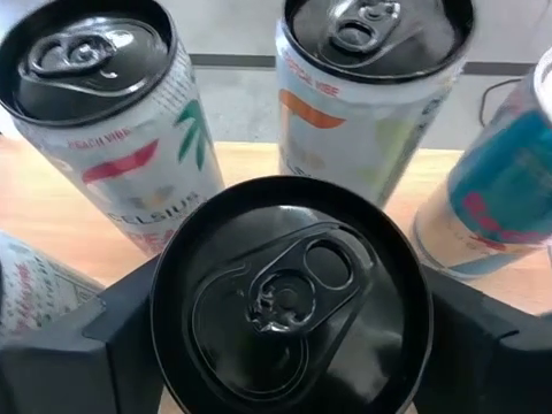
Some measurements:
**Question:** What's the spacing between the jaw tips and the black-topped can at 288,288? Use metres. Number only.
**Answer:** 0.029

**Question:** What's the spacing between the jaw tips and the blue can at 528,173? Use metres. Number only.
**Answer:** 0.089

